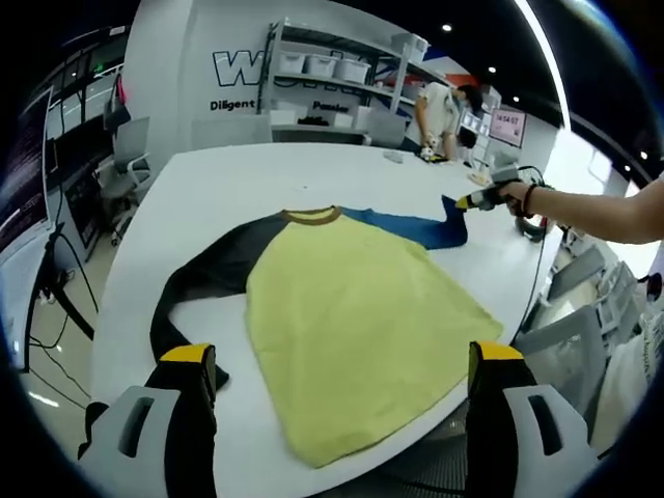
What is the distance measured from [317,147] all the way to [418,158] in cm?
71.3

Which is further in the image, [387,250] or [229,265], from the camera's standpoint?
[387,250]

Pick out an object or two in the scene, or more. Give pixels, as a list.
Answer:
- screen (508,127)

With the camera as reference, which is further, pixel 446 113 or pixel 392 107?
pixel 392 107

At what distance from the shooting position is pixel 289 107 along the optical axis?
196.8 cm

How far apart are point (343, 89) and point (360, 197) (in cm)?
272.0

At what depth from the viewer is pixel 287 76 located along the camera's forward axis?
1554mm

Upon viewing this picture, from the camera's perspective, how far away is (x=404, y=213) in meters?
0.567

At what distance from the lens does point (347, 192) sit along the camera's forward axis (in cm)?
61.0

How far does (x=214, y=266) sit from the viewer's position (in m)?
0.290

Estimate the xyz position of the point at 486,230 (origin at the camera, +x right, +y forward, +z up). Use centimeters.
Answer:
(49.0, 60.3, 5.9)

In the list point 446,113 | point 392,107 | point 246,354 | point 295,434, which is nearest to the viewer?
point 295,434

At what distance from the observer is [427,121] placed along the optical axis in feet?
5.152

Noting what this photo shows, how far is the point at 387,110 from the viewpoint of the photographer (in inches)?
111.20

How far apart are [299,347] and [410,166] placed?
41.91 inches

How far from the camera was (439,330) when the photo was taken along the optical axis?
28.2cm

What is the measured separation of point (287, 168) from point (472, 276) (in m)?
0.640

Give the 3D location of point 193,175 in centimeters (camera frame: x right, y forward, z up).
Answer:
(-47.0, 58.2, 23.9)
